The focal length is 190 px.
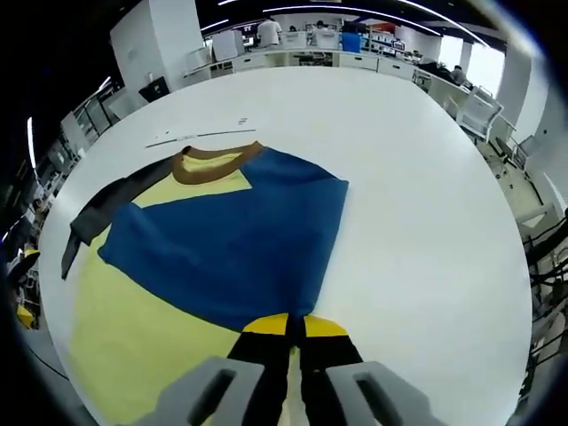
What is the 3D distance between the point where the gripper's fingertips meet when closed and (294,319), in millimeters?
22

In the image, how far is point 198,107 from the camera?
378 mm

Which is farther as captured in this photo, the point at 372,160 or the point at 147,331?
the point at 372,160

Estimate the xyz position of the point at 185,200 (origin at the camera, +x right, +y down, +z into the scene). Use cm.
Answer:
(-12.0, -3.2, 18.5)

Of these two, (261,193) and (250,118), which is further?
(250,118)

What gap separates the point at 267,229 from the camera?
15.2 cm

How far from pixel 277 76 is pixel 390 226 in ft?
1.974

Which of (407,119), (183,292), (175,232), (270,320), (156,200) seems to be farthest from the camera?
(407,119)

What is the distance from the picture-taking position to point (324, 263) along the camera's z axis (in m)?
0.134

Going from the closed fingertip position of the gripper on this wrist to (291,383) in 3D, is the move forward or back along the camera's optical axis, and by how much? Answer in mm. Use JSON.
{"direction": "back", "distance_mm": 35}

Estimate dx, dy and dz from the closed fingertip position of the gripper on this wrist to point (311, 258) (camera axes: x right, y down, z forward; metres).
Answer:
(0.002, -0.033, 0.004)

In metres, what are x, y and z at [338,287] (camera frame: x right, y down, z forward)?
(0.034, 0.043, 0.130)

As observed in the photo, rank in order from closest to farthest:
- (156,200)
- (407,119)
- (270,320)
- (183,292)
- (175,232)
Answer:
(270,320), (183,292), (175,232), (156,200), (407,119)

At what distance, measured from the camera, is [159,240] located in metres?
0.157

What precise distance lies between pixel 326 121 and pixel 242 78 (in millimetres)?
518

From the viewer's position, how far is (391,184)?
0.587 ft

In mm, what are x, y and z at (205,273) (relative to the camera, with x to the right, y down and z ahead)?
(-70, 37, 136)

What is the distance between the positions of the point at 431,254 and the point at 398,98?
17.21 inches

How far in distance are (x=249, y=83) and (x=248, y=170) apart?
464 mm

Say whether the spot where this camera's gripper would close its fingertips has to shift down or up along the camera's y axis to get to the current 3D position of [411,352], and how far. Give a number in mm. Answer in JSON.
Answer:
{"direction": "down", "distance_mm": 38}

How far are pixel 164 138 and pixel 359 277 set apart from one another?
17.41 inches

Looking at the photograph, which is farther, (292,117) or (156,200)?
(292,117)

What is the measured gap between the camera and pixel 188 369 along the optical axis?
0.099m

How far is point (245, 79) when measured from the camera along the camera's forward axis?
0.495m

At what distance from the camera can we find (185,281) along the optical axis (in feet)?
0.443

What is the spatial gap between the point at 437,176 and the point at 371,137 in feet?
0.353

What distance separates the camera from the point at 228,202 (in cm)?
17.6
